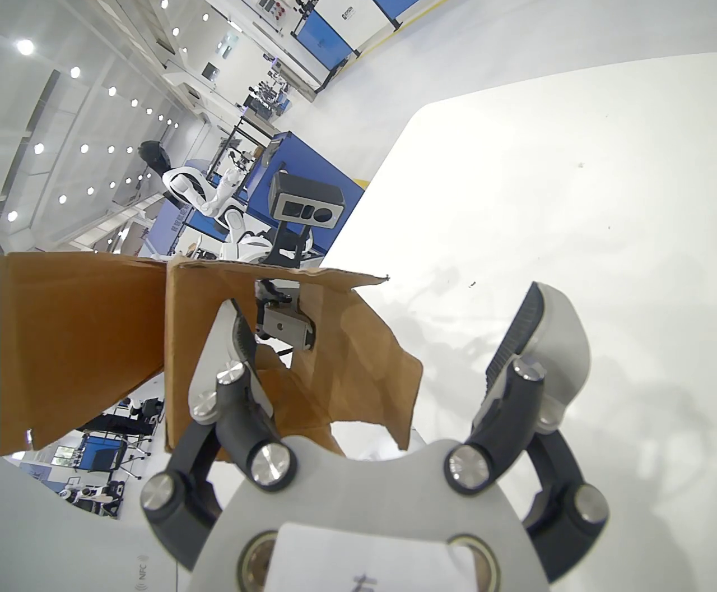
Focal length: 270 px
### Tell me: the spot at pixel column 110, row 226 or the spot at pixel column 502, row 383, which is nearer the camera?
the spot at pixel column 502, row 383

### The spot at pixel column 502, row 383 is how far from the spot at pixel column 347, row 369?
10.6 cm

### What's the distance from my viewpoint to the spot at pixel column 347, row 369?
16.4 cm

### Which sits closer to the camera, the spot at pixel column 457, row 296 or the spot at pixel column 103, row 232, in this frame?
the spot at pixel column 457, row 296

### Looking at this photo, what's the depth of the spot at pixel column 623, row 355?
24.3 cm

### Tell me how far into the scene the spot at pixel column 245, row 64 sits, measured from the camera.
487.6 cm

